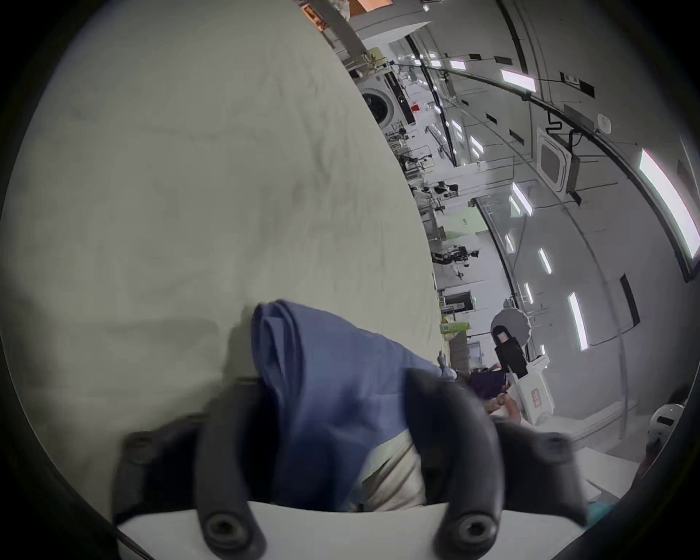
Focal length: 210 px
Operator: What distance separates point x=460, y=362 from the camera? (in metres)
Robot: 3.18
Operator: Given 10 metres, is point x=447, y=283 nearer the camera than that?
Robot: Yes
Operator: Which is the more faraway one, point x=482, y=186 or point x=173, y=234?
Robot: point x=482, y=186
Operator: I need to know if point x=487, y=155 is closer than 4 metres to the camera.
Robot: No
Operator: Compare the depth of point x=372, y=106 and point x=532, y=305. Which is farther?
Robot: point x=532, y=305
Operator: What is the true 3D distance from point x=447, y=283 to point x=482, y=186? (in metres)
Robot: 4.19
